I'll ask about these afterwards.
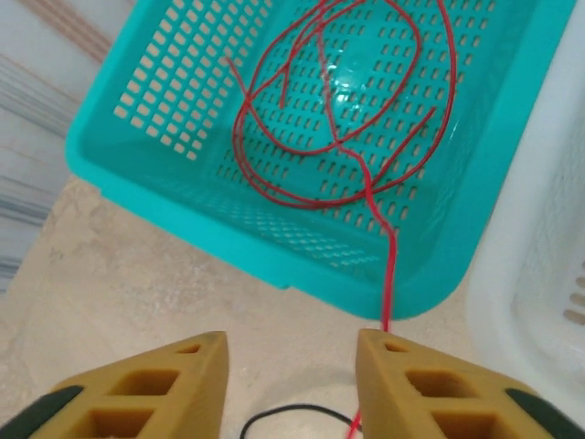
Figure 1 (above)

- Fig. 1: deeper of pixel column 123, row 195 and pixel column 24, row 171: pixel column 24, row 171
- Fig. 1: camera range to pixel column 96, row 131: 0.25m
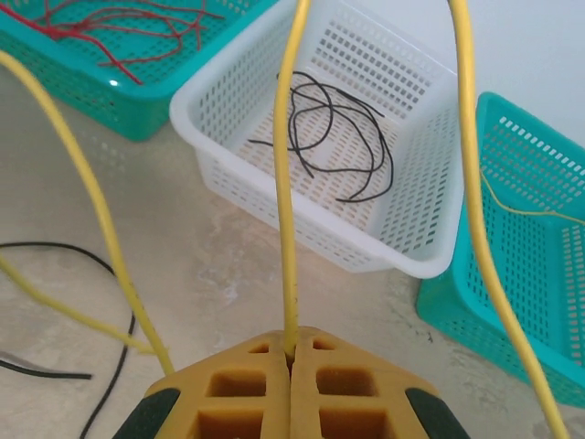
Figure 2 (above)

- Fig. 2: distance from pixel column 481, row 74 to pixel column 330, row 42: 0.26m
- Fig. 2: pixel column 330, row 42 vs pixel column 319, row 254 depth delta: 0.12m
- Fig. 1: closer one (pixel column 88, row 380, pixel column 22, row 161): pixel column 88, row 380
